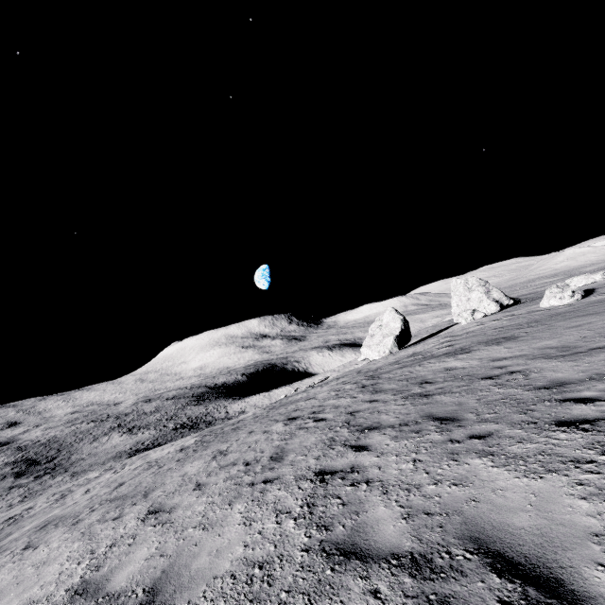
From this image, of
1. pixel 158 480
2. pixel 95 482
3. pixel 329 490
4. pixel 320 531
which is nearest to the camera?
pixel 320 531

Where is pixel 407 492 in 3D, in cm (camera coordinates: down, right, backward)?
(270, 150, -430)

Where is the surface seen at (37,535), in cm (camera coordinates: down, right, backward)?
(662, -753, -859)

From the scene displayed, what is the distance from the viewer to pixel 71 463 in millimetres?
55062

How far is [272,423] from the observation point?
12469 millimetres

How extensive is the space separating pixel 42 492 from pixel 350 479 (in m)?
49.8

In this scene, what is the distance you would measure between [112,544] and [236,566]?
12.2 feet

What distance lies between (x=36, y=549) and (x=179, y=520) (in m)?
4.60

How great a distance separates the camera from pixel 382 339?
124 feet

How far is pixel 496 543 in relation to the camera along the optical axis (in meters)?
3.01

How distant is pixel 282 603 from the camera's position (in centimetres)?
307

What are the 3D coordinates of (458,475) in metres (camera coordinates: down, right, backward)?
(2.46, 2.22, -4.30)

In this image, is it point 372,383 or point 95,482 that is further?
point 95,482

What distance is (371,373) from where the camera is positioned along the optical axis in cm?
1906

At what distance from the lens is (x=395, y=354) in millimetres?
31156

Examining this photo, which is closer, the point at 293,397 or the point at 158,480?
the point at 158,480

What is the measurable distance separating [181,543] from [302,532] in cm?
229

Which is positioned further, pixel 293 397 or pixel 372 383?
pixel 293 397

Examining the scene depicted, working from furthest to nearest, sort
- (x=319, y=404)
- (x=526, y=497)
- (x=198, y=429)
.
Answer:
1. (x=198, y=429)
2. (x=319, y=404)
3. (x=526, y=497)

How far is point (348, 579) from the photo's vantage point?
10.2 ft

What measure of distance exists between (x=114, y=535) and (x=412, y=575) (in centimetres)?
628

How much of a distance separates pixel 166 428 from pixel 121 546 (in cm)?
7009

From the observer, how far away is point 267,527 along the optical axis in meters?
4.50
